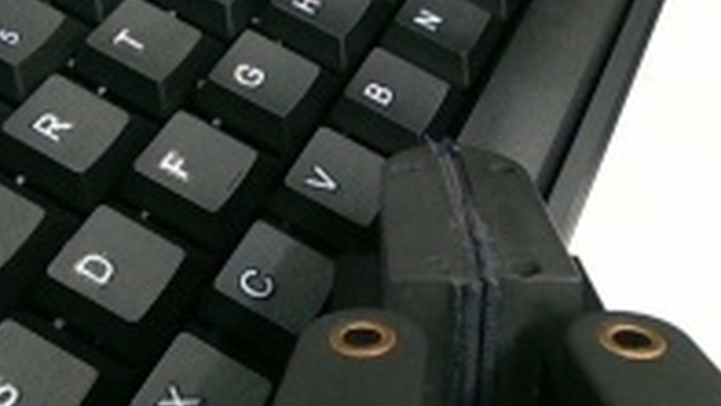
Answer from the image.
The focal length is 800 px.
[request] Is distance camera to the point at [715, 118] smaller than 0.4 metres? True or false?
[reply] True
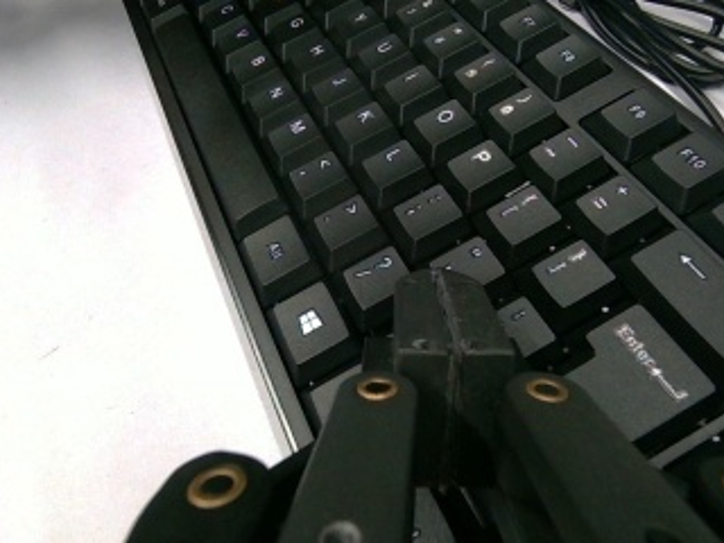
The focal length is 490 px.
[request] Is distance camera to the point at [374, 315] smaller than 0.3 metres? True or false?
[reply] True
